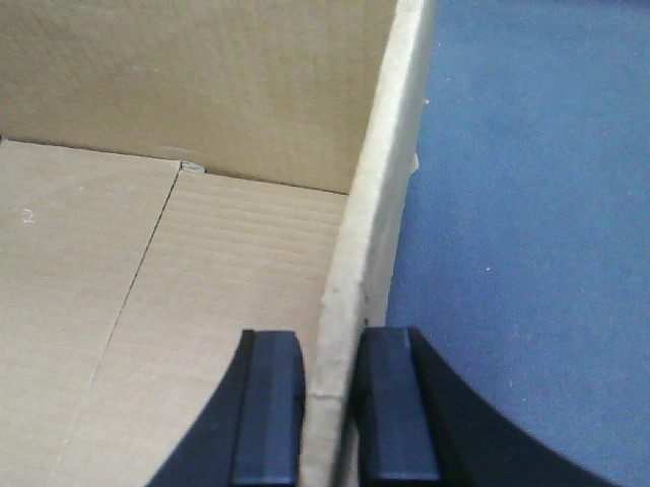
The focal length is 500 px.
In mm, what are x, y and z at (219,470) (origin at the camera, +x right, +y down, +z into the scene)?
(-14, 33, 69)

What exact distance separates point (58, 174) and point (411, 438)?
1.149 ft

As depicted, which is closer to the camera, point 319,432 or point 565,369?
point 319,432

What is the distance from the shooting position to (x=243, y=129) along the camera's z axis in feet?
0.971

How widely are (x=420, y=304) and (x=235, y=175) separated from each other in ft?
0.641

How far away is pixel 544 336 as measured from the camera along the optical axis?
44.0cm

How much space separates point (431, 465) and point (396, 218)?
0.135 meters

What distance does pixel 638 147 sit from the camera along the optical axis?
1.789 feet

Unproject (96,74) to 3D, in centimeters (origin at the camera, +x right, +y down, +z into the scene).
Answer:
(-12.6, -8.4, 28.1)

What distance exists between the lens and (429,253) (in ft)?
1.479

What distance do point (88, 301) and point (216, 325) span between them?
82 mm

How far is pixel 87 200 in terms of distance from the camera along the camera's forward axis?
344 millimetres

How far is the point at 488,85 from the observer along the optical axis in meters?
0.604

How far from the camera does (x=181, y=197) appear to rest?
0.341 metres

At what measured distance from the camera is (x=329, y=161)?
313 mm

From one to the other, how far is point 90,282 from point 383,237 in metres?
0.251

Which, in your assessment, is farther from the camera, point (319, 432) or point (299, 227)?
point (299, 227)

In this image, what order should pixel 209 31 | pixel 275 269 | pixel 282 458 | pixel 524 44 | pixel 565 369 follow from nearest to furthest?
pixel 282 458
pixel 209 31
pixel 275 269
pixel 565 369
pixel 524 44

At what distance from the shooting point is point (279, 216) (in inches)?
13.05

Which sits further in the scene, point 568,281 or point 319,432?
point 568,281

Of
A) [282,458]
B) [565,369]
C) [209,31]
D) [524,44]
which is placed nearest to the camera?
[282,458]

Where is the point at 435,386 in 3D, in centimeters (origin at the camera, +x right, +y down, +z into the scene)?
(1.9, 2.7, 8.5)

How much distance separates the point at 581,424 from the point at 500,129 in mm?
314
